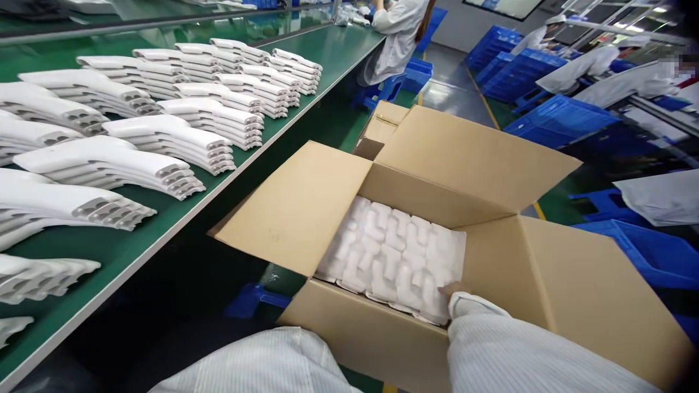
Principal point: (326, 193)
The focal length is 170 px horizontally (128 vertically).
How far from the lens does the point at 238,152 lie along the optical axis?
328 mm

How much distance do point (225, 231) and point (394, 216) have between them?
633mm

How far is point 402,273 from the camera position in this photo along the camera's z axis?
0.603m

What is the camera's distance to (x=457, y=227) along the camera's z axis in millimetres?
719

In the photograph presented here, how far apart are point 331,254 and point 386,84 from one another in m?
2.048

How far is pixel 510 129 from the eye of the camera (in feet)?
7.550

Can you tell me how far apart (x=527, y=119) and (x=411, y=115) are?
314.2cm

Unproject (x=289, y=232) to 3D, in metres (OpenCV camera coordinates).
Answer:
(-0.075, 0.105, 0.350)

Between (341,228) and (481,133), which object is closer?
(481,133)

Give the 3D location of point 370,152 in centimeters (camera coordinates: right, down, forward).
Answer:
(15.2, -19.2, 58.8)

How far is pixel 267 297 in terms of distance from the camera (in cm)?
70.9

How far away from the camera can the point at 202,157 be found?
0.252 m

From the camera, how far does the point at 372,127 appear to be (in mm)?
632

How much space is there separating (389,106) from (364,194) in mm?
520

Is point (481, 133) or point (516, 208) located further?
point (516, 208)

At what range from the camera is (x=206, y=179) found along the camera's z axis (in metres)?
0.276

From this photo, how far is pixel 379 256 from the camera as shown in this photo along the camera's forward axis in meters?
0.622

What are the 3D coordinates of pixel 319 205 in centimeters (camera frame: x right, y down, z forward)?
(-1.5, 3.4, 38.1)

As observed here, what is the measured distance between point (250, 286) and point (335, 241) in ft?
1.864

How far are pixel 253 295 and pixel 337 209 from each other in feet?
2.255
